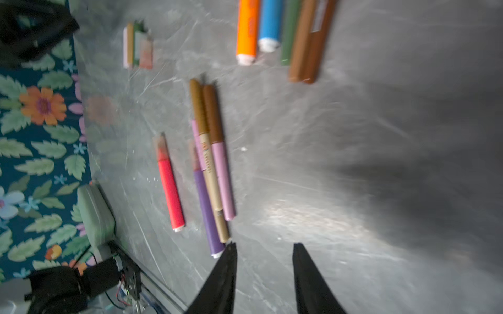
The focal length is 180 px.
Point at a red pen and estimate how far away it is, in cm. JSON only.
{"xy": [159, 140], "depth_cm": 26.5}
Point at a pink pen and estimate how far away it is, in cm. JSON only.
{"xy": [208, 89], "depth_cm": 18.5}
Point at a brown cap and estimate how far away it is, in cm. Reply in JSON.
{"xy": [200, 116], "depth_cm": 19.1}
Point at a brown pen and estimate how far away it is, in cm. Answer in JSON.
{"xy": [323, 15], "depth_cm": 11.7}
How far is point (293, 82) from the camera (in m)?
0.14
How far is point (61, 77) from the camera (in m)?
0.56
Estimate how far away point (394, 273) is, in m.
0.12
